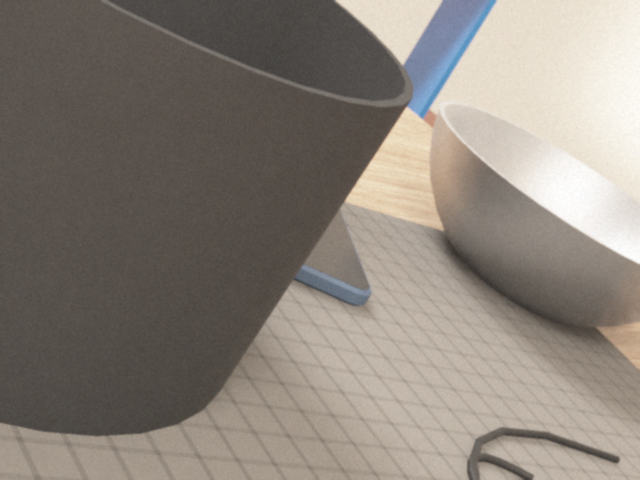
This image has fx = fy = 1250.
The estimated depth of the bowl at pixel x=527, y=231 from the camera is 60.6 cm.
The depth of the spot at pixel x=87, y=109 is 29.0 cm.
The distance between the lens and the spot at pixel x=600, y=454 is 53.2 cm.
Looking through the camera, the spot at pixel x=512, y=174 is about 75.0 cm away.
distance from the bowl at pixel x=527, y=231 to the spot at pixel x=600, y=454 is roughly 12.2 cm
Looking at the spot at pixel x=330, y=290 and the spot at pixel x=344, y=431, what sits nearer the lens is the spot at pixel x=344, y=431.
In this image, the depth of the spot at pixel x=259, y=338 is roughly 45.7 cm.
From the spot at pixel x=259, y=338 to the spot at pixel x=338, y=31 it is 11.4 cm.
